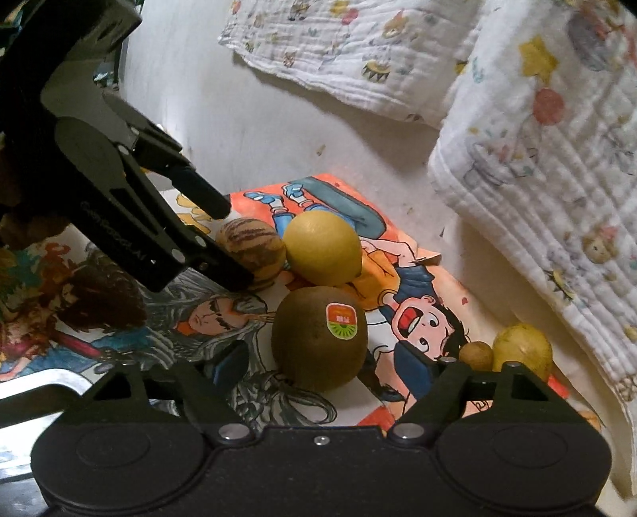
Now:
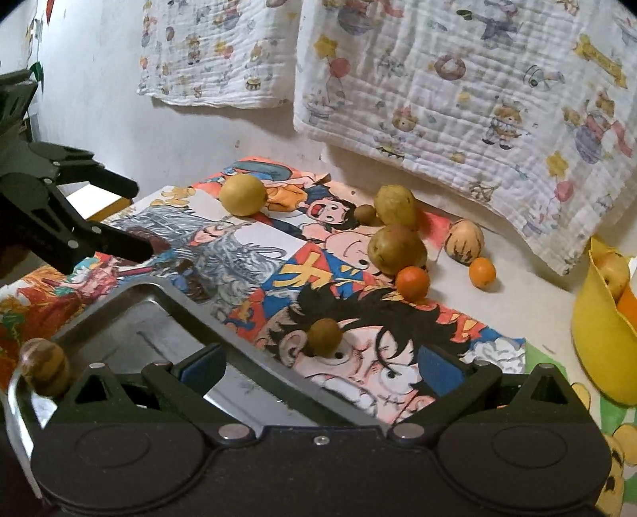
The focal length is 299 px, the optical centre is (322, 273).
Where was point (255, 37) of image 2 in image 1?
[400, 3]
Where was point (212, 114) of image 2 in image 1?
[299, 95]
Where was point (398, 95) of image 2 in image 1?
[609, 200]
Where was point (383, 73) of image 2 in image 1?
[604, 152]
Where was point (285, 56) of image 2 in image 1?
[442, 48]
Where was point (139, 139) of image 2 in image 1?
[207, 97]
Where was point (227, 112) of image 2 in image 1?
[320, 100]
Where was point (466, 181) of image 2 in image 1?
[622, 367]
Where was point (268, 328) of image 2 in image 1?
out of view
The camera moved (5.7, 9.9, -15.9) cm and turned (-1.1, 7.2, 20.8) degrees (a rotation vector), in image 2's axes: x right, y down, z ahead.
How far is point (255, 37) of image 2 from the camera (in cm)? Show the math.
Match in image 1: (400, 3)
Lens distortion: too large to triangulate
Estimated depth ~ 33.8 cm
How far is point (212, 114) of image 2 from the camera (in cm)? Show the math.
Match in image 1: (299, 95)
Lens distortion: too large to triangulate
Estimated depth ~ 50.8 cm
